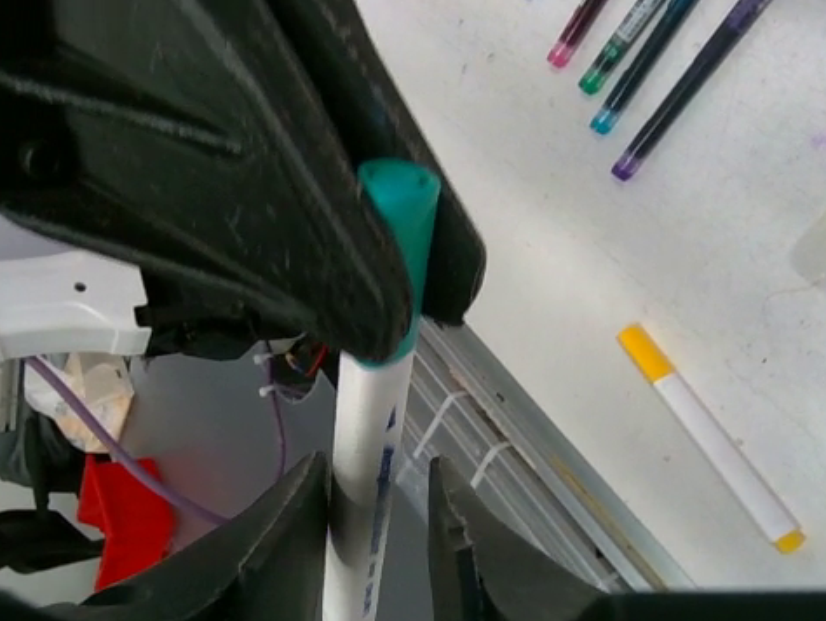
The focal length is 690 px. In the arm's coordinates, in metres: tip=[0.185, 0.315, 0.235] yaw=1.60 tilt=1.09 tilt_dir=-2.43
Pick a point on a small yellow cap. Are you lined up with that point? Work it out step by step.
Small yellow cap: pixel (636, 341)
Where the gripper would land, going straight down: (786, 393)
Gap right in the image ≈ -0.066 m
Gap up in the image ≈ 0.020 m
Image right, in the arm's axes = (cos(yaw), sin(yaw)) = (cos(1.60), sin(1.60)) = (-0.029, 1.000)
Image up, in the arm's axes = (-sin(yaw), cos(yaw)) = (-1.000, -0.029)
Move = gap right · image right + gap up · image up = -0.066 · (-0.029, 1.000) + 0.020 · (-1.000, -0.029) = (-0.018, -0.067) m
Goal = tip + move = (0.185, 0.315) + (-0.018, -0.067) = (0.167, 0.248) m
Distance to move = √((-0.018)² + (-0.067)²) = 0.069 m
Lined up (within 0.02 m)? 0.069 ≥ 0.02, so no
